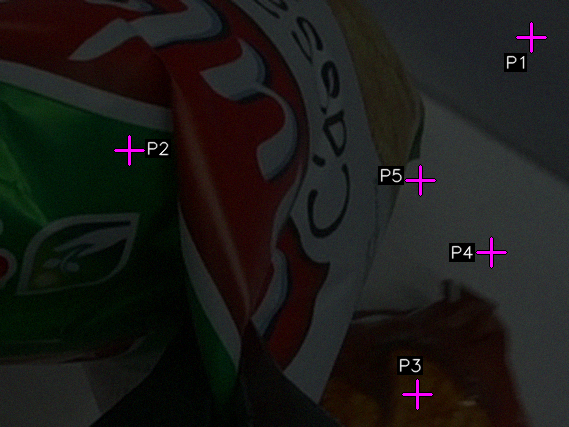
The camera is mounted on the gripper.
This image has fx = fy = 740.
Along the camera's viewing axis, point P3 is 30 cm out.
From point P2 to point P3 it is 22 cm.
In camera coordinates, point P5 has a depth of 40 cm.
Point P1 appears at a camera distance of 40 cm.
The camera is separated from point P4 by 40 cm.
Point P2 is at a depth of 11 cm.
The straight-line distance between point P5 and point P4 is 6 cm.
